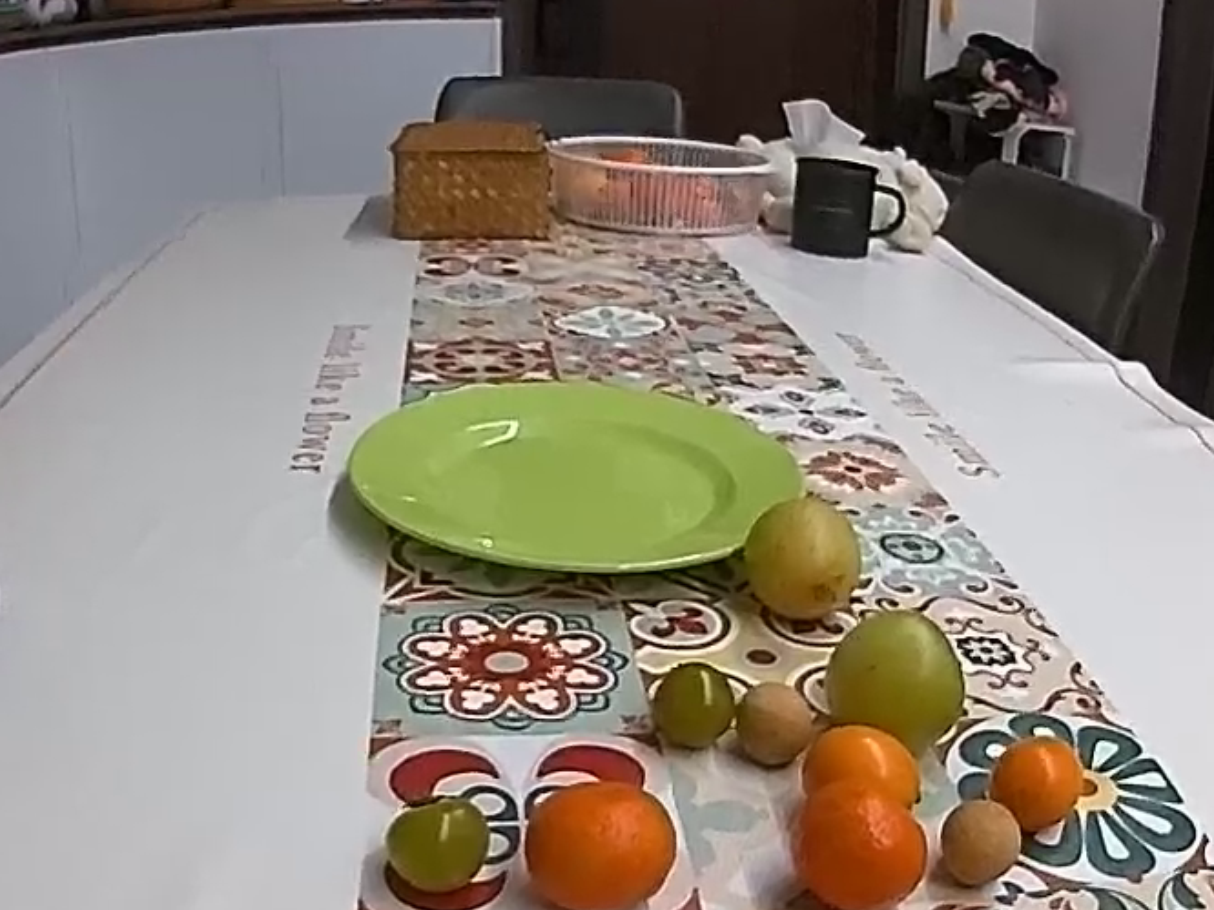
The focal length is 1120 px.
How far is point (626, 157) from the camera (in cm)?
120.7
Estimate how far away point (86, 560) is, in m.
0.501
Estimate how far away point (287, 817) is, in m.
0.350
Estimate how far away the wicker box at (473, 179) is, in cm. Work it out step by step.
True size: about 15.4 cm
Opposite edges: (394, 179), (549, 179)
Apparent size = 549 - 394 = 155 px
Distance from the camera = focal length * true size / apparent size = 1120 * 15.4 / 155 = 111.3 cm
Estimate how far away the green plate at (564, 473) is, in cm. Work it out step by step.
True size: about 21.8 cm
Opposite edges: (349, 476), (799, 476)
Apparent size = 799 - 349 = 450 px
Distance from the camera = focal length * true size / apparent size = 1120 * 21.8 / 450 = 54.3 cm
